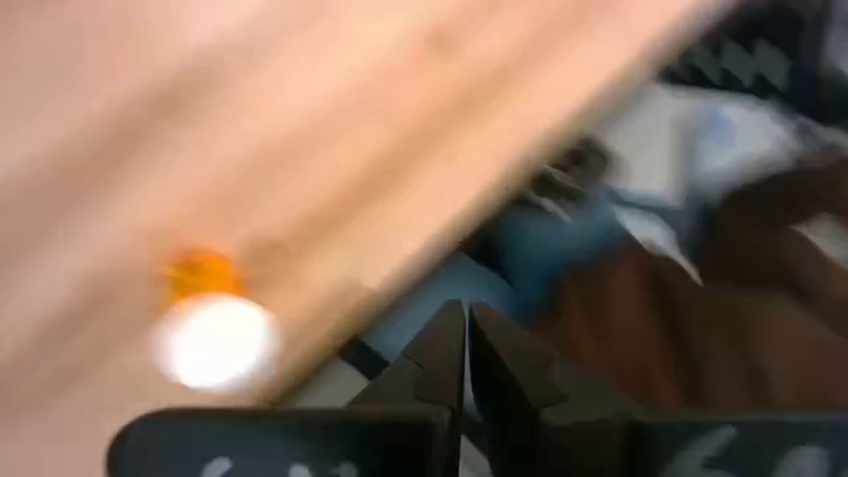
- the blurred orange bottle at column 213, row 333 alignment move from the gripper's centerline: left: 0.102 m, then down: 0.044 m
- the blurred orange bottle at column 213, row 333 along-axis offset from the gripper tips: 0.062 m
